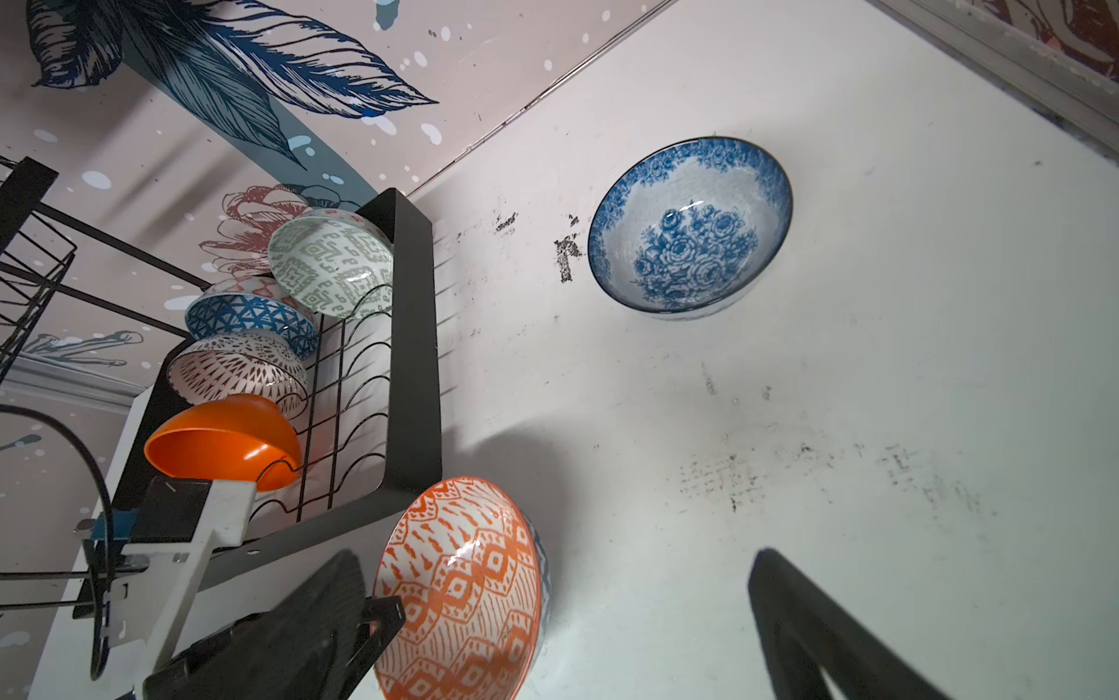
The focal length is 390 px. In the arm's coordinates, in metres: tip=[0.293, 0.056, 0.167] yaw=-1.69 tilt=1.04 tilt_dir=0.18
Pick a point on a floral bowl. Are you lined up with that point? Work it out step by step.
Floral bowl: at (689, 227)
Going straight down, the gripper lands at: (682, 570)
Gap right in the picture ≈ 0.042 m
Gap up in the picture ≈ 0.202 m
Picture right, in the arm's axes = (cos(yaw), sin(yaw)) = (cos(-1.69), sin(-1.69)) = (-0.119, -0.993)
Picture up, in the arm's axes = (-sin(yaw), cos(yaw)) = (0.993, -0.119)
Move = gap right × picture right + gap up × picture up = 0.042 × (-0.119, -0.993) + 0.202 × (0.993, -0.119) = (0.196, -0.066) m
Goal = tip + move = (0.293, 0.056) + (0.196, -0.066) = (0.489, -0.010) m
Distance to move = √(0.196² + (-0.066)²) = 0.207 m
Lined up (within 0.02 m)? 0.207 ≥ 0.02, so no
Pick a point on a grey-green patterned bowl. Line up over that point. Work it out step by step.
Grey-green patterned bowl: at (328, 251)
Going straight down, the gripper lands at: (682, 570)
Gap right in the picture ≈ -0.311 m
Gap up in the picture ≈ 0.282 m
Picture right, in the arm's axes = (cos(yaw), sin(yaw)) = (cos(-1.69), sin(-1.69)) = (-0.119, -0.993)
Picture up, in the arm's axes = (-sin(yaw), cos(yaw)) = (0.993, -0.119)
Move = gap right × picture right + gap up × picture up = -0.311 × (-0.119, -0.993) + 0.282 × (0.993, -0.119) = (0.317, 0.275) m
Goal = tip + move = (0.293, 0.056) + (0.317, 0.275) = (0.610, 0.331) m
Distance to move = √(0.317² + 0.275²) = 0.420 m
Lined up to begin with (within 0.02 m)? 0.420 ≥ 0.02, so no
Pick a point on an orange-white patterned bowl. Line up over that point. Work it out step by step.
Orange-white patterned bowl: at (460, 562)
Going straight down, the gripper lands at: (682, 570)
Gap right in the picture ≈ -0.144 m
Gap up in the picture ≈ 0.006 m
Picture right, in the arm's axes = (cos(yaw), sin(yaw)) = (cos(-1.69), sin(-1.69)) = (-0.119, -0.993)
Picture up, in the arm's axes = (-sin(yaw), cos(yaw)) = (0.993, -0.119)
Move = gap right × picture right + gap up × picture up = -0.144 × (-0.119, -0.993) + 0.006 × (0.993, -0.119) = (0.023, 0.142) m
Goal = tip + move = (0.293, 0.056) + (0.023, 0.142) = (0.316, 0.198) m
Distance to move = √(0.023² + 0.142²) = 0.144 m
Lined up to begin with (within 0.02 m)? 0.144 ≥ 0.02, so no
